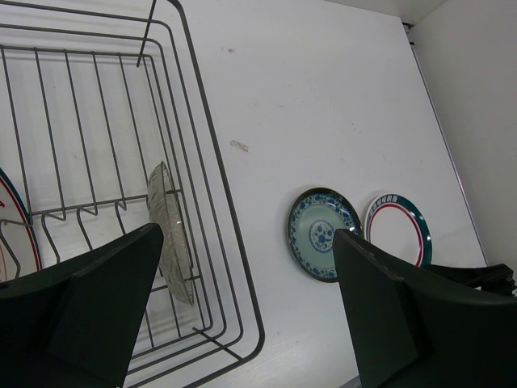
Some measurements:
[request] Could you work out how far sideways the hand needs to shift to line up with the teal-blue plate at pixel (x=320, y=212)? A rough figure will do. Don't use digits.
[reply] eleven centimetres right
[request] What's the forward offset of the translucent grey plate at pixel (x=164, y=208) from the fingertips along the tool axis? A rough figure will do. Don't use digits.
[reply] nine centimetres
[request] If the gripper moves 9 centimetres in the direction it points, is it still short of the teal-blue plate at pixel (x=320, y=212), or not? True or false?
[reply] true
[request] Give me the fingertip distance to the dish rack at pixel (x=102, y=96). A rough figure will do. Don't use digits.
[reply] thirty-five centimetres
